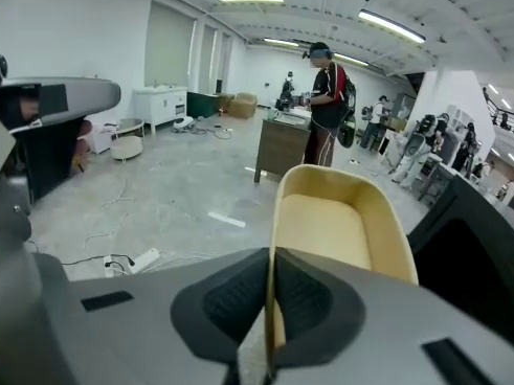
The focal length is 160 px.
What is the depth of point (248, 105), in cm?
429.0
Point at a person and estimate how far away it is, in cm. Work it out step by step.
Position in the image: (326, 109)
Opposite edges: (309, 103), (344, 105)
Span in the image = √((344 − 309)² + (105 − 103)²) = 35 px
Physical span ≈ 35.4 cm
Distance = focal length × physical span / span in the image = 160 × 35.4 / 35 = 161.8 cm
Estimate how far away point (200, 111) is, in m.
3.641
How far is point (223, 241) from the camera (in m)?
1.146
